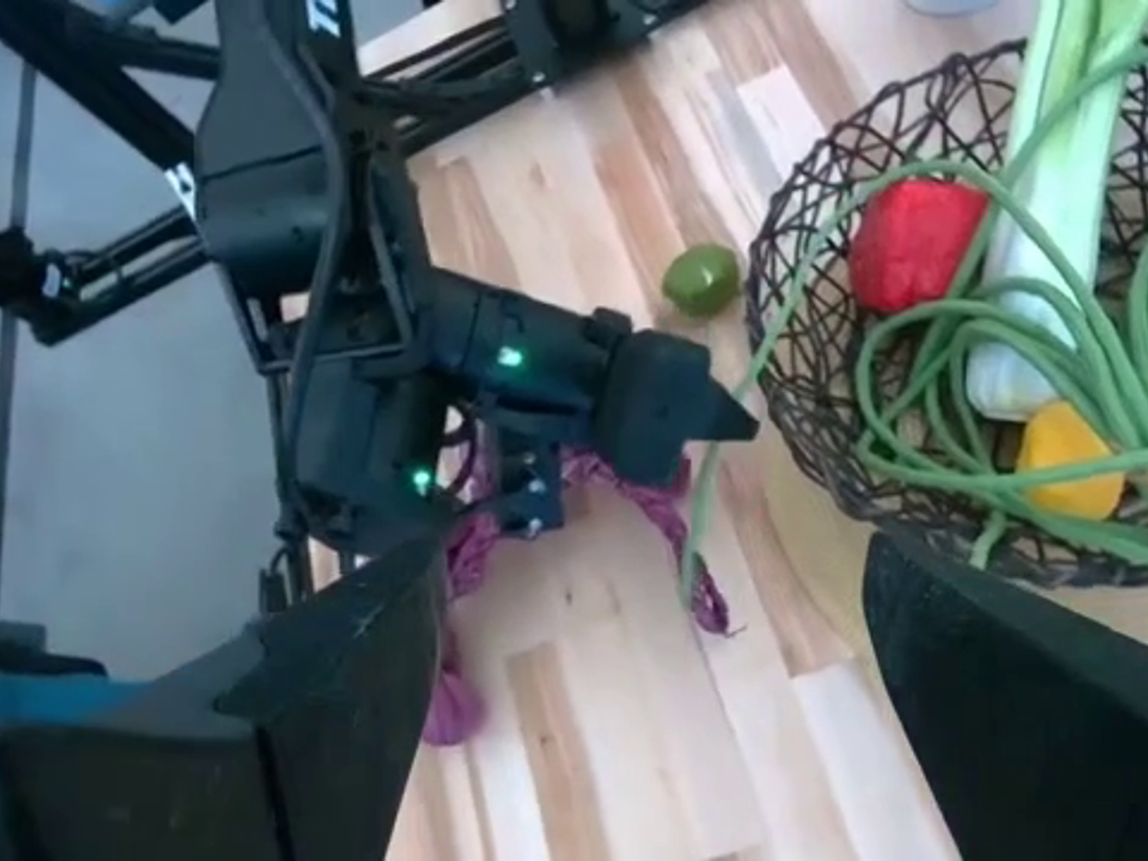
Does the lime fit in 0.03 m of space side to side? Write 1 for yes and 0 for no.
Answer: 0
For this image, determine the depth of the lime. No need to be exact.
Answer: From the viewpoint of this photo, the lime is 0.55 m away.
